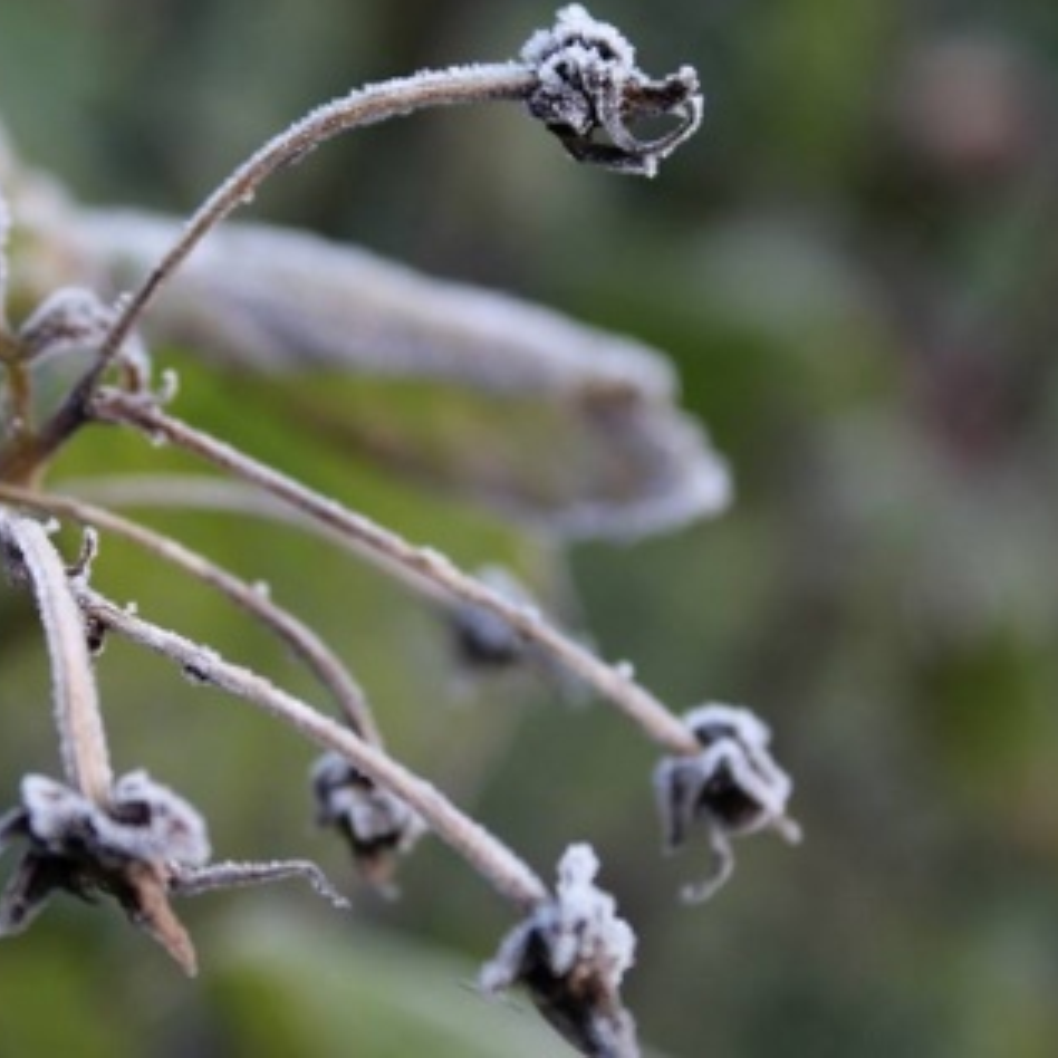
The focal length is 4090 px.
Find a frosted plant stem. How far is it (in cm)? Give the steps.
Position in the image: (410, 560)
Edges: (102, 393), (698, 748)
Size in the image = sqrt((698 - 102)^2 + (748 - 393)^2) = 694 px
True size: about 3.2 cm
Depth = focal length * true size / size in the image = 4090 * 3.2 / 694 = 18.9 cm
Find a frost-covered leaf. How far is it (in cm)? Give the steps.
Position in the image: (433, 373)
Edges: (71, 232), (728, 493)
Size in the image = sqrt((728 - 71)^2 + (493 - 232)^2) = 707 px
True size: about 4.1 cm
Depth = focal length * true size / size in the image = 4090 * 4.1 / 707 = 23.7 cm
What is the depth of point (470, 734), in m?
0.281
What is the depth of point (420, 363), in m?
0.235
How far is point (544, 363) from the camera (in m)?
0.242
